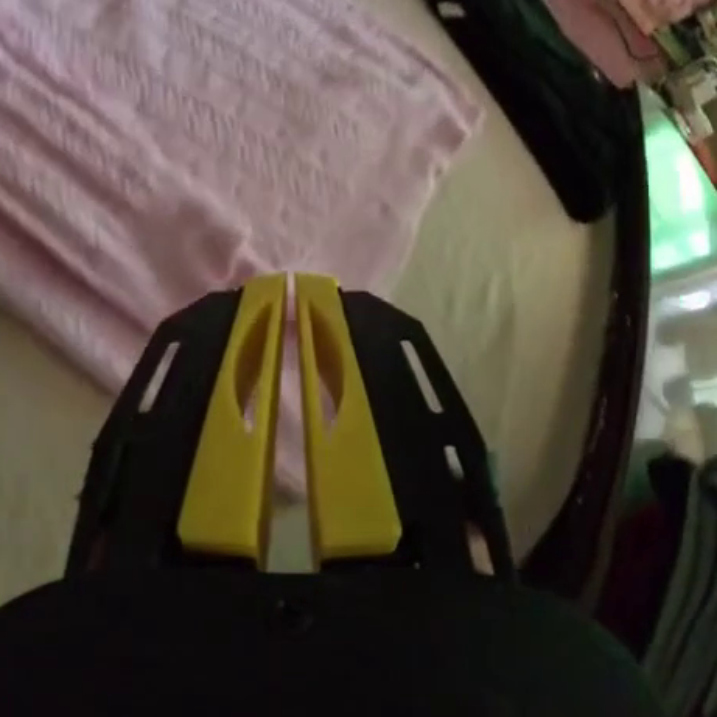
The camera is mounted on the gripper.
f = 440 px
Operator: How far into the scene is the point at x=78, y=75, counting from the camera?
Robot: 17.4cm
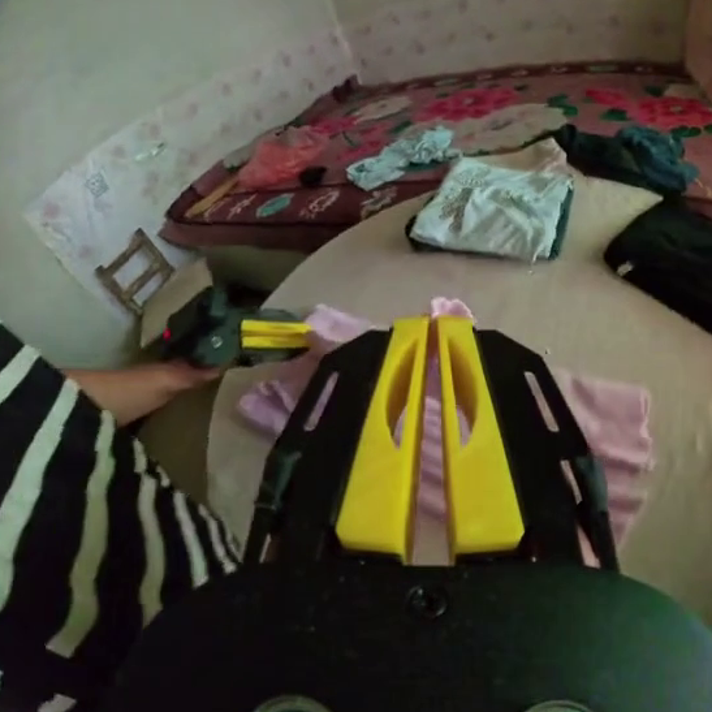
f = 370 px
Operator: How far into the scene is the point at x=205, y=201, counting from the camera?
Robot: 164.8cm
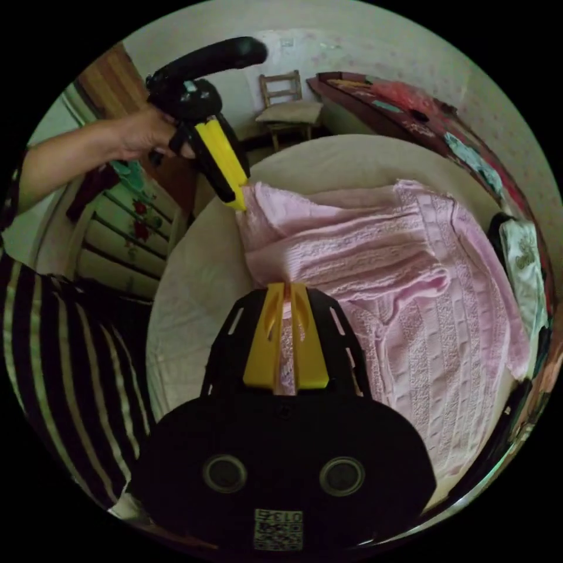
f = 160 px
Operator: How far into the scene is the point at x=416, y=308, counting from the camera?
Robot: 14.4cm
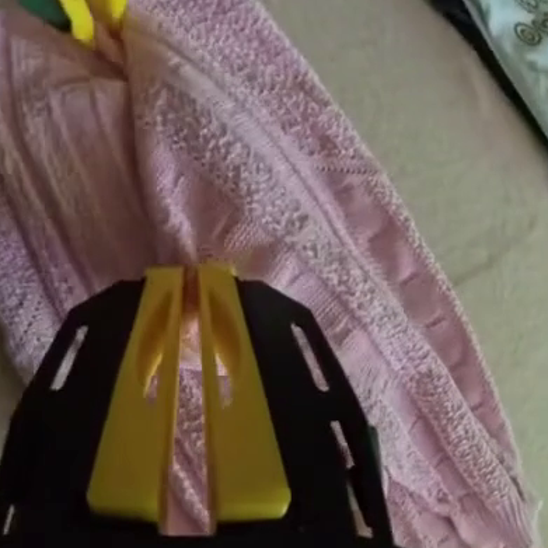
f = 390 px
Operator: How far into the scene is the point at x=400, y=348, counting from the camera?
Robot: 19.5cm
